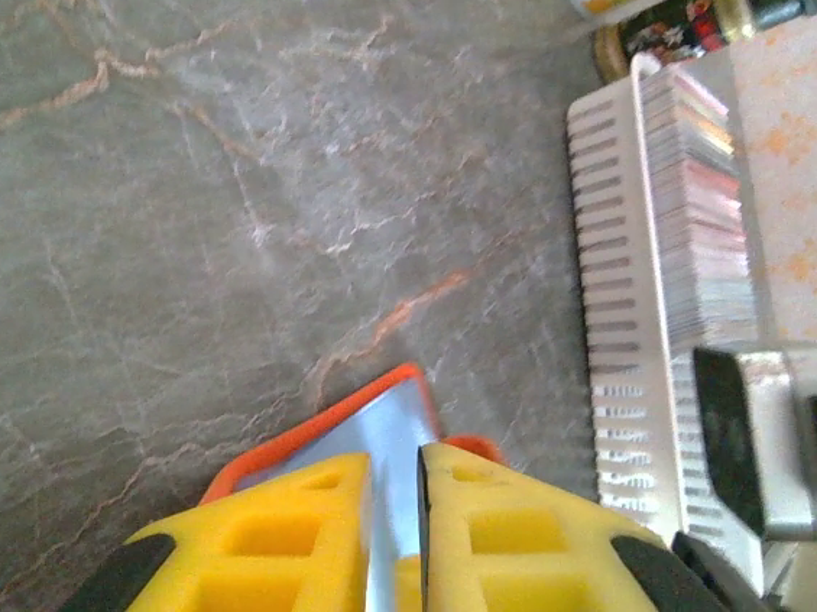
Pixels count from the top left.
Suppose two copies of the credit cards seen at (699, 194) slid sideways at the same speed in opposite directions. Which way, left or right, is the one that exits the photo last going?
left
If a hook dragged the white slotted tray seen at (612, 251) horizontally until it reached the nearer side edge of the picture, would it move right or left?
right
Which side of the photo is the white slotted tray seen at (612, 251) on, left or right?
right
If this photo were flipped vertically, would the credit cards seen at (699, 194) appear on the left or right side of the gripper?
right
